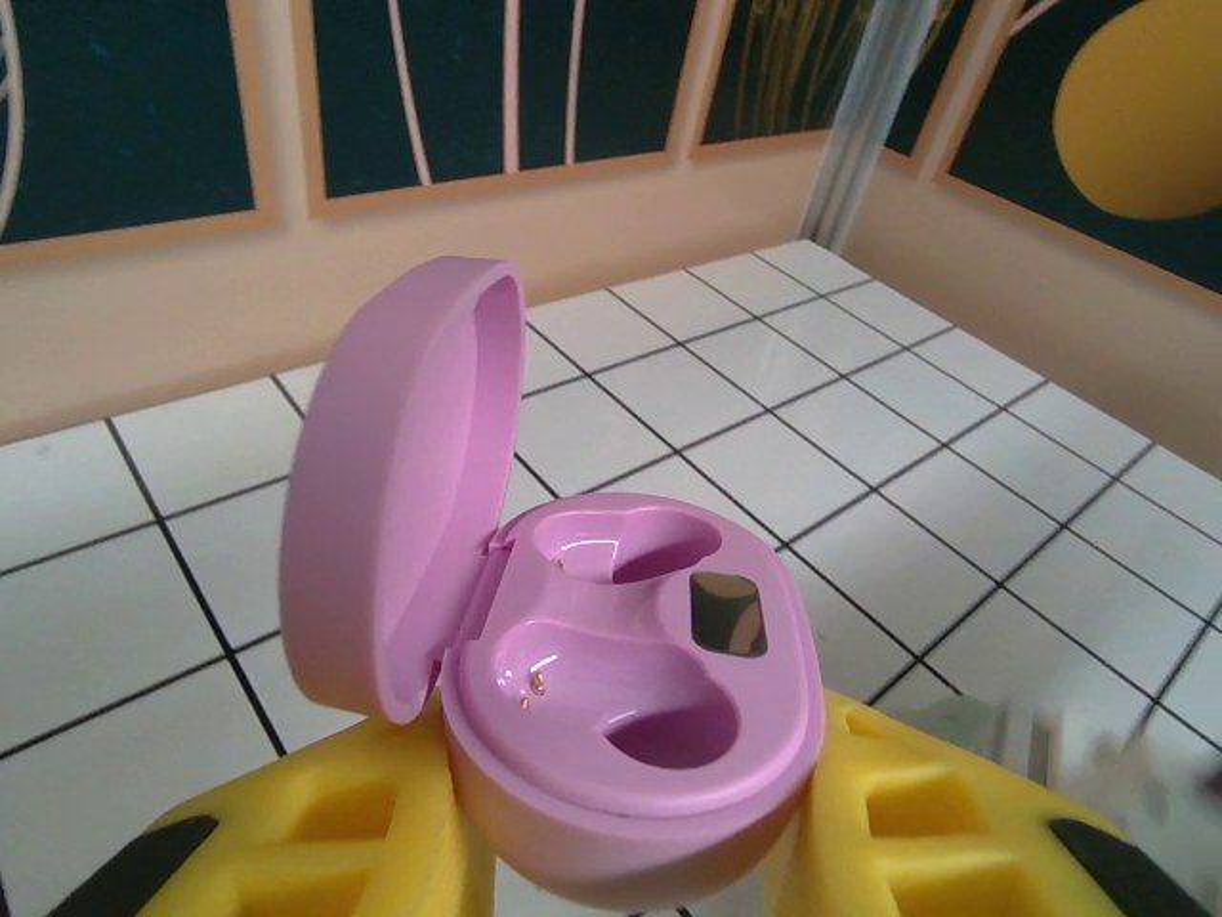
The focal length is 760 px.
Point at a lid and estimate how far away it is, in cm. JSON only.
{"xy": [363, 568], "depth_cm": 5.8}
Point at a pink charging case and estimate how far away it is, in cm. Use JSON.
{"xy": [617, 644], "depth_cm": 8.3}
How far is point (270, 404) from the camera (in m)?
0.488
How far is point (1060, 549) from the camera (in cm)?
51.5
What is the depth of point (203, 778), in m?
0.310
